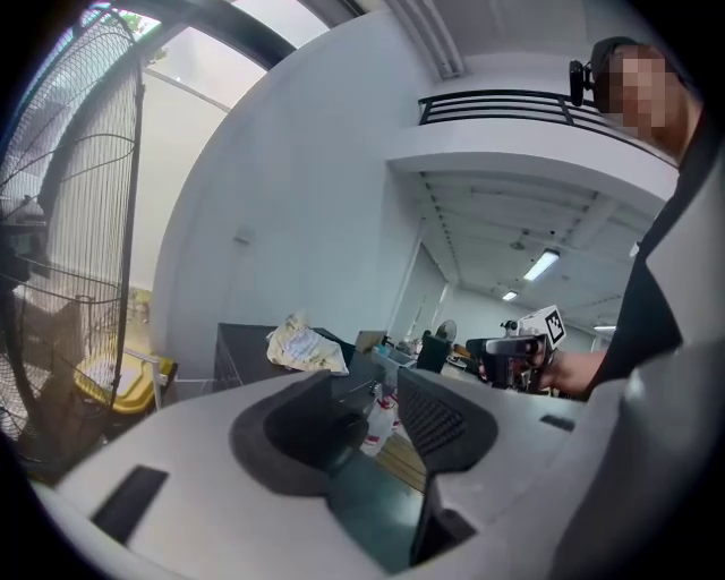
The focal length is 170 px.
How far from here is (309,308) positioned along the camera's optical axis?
1233 millimetres

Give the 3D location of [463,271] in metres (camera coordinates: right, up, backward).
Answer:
(2.964, 0.534, -4.609)

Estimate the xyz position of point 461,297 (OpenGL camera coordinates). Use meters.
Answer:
(3.327, -0.274, -5.326)

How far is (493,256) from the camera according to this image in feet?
9.57

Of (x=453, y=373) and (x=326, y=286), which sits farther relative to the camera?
(x=453, y=373)

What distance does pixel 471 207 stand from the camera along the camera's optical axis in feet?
6.33

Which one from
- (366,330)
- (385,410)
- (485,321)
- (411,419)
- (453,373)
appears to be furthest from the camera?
(485,321)

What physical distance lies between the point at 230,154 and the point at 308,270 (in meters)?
0.82

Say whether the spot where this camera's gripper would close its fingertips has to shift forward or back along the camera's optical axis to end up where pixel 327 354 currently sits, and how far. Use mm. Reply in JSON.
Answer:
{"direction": "forward", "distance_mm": 543}

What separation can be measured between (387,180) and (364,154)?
1.309 ft

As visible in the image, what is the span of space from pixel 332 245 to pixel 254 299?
66.0 centimetres

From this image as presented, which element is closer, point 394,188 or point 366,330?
point 394,188

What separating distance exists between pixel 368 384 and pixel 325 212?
3.521 feet

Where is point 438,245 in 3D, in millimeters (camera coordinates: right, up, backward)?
(1516, 890, -3212)

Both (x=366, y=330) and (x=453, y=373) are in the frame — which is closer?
(x=366, y=330)

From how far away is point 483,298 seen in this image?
4994 millimetres

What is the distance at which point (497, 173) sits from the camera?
1160 mm

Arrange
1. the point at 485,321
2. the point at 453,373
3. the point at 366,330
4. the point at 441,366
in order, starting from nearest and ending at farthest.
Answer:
the point at 366,330, the point at 441,366, the point at 453,373, the point at 485,321

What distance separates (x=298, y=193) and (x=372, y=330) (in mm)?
1641

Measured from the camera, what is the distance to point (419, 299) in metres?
3.77

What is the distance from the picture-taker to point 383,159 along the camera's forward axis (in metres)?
1.36

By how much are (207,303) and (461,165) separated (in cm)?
192.8

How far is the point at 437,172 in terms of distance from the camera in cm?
159.4

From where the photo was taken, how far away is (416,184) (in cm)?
177.8

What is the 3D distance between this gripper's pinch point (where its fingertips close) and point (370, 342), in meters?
2.02

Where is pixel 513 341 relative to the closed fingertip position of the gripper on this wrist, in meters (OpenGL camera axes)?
(0.227, -0.029, -0.100)

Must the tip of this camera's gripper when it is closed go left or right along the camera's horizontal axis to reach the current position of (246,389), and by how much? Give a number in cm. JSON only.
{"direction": "left", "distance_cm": 6.3}
